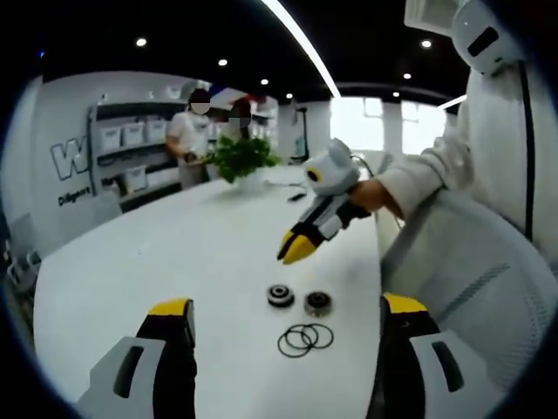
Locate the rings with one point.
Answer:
(305, 338)

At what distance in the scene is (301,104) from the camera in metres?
4.86

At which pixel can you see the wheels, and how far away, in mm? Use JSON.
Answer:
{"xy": [281, 295], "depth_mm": 267}

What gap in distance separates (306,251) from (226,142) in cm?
79.9

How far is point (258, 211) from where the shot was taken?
0.68 meters

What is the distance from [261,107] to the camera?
151.45 inches

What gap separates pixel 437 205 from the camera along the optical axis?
0.807 feet

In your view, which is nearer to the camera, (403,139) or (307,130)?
(403,139)

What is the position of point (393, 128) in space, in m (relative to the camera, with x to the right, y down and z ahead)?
(3.009, -2.343, 4.040)

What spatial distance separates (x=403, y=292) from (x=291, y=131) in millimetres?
5288

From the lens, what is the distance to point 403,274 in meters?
0.28

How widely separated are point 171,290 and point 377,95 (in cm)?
572.8

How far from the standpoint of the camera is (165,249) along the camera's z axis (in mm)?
433

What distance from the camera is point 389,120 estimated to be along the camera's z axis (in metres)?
4.02

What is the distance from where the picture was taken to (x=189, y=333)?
0.07 metres

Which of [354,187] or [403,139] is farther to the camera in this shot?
[403,139]

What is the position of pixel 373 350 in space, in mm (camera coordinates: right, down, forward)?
(116, 176, 171)

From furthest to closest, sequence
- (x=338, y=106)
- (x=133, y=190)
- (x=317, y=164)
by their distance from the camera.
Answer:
(x=338, y=106) > (x=133, y=190) > (x=317, y=164)

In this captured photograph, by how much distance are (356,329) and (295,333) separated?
0.09 metres
